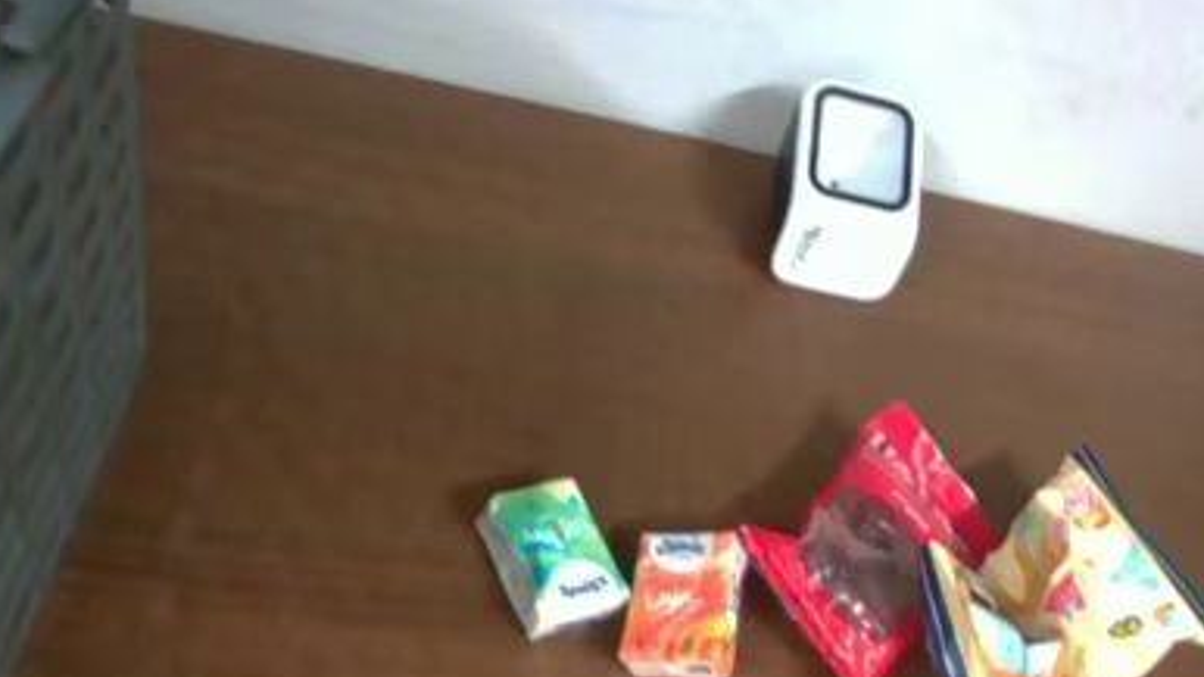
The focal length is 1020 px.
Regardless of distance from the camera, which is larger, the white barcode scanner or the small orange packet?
The white barcode scanner
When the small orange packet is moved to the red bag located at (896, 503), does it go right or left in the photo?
Right
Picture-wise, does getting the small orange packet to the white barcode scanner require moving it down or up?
Up
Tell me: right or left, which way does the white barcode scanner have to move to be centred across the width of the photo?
Left
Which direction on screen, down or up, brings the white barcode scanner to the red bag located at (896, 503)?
Down
